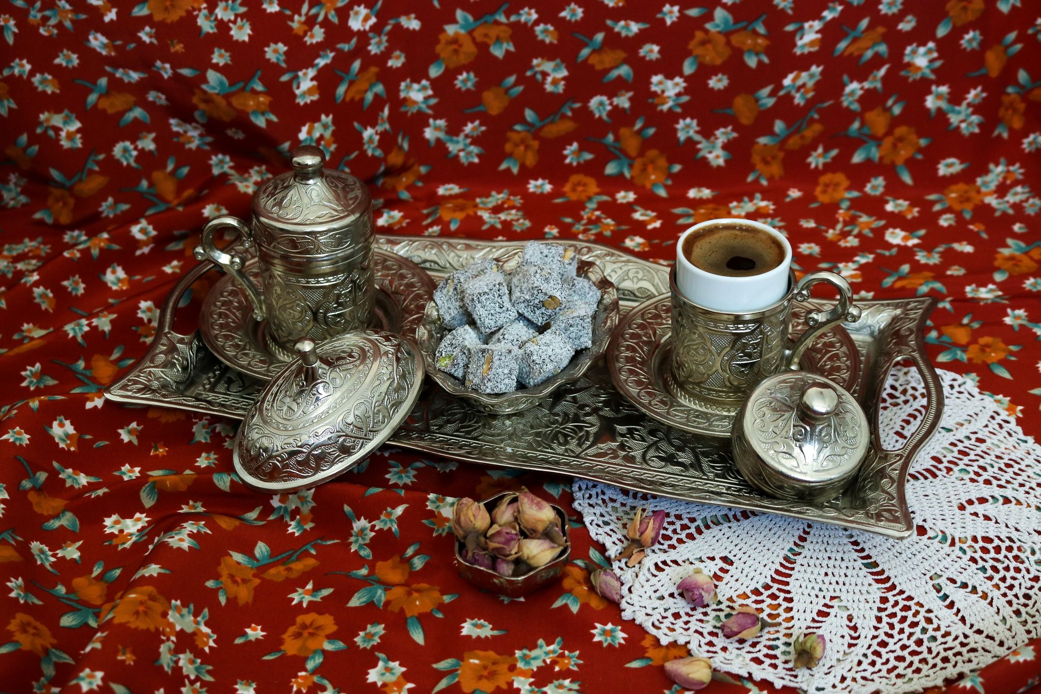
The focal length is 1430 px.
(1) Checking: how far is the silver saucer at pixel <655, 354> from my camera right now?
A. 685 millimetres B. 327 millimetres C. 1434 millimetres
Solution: A. 685 millimetres
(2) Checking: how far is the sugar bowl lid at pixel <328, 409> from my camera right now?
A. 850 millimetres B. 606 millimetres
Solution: B. 606 millimetres
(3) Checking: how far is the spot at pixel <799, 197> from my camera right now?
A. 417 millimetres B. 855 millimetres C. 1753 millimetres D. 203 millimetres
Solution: B. 855 millimetres
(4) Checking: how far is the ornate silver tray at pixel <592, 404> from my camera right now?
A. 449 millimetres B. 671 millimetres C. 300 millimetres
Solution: B. 671 millimetres
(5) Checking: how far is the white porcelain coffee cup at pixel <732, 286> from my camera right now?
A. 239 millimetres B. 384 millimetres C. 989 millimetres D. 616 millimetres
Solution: D. 616 millimetres
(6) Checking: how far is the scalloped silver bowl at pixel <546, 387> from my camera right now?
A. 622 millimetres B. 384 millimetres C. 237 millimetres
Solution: A. 622 millimetres
